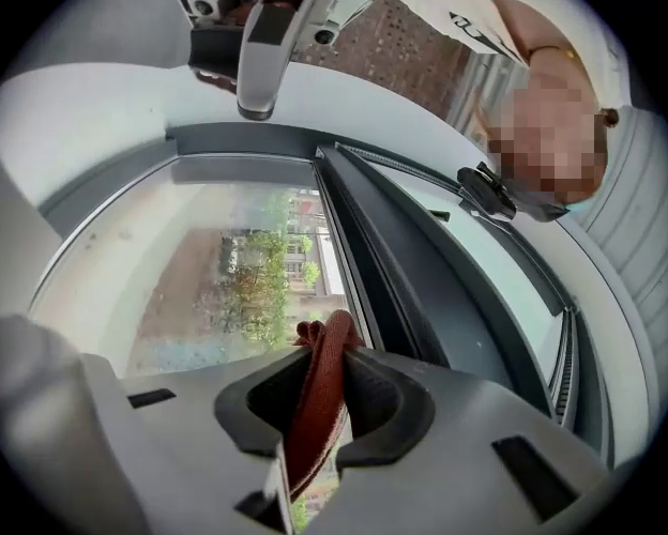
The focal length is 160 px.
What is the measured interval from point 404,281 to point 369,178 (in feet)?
0.818

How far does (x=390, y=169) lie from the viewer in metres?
0.597

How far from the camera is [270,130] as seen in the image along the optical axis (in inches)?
17.80

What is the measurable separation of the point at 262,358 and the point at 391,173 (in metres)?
0.755

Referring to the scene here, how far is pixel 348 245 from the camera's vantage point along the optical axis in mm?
198

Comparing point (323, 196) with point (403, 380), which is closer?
point (403, 380)

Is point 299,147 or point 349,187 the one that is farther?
point 299,147

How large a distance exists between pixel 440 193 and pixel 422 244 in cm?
80.9

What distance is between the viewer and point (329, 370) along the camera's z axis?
3.42 inches

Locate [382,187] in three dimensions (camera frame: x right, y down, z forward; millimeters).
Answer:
(82, -133, 246)

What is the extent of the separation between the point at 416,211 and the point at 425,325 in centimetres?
14.6

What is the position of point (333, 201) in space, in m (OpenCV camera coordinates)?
(-0.001, -0.120, 0.279)

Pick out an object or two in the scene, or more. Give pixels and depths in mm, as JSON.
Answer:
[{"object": "red cloth", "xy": [317, 407], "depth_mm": 71}]

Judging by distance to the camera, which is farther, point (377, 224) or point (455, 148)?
point (455, 148)

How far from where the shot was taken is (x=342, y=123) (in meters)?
0.508

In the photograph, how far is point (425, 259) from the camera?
5.43 inches

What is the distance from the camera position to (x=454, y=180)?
76.4cm

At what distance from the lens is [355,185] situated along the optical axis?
0.234m
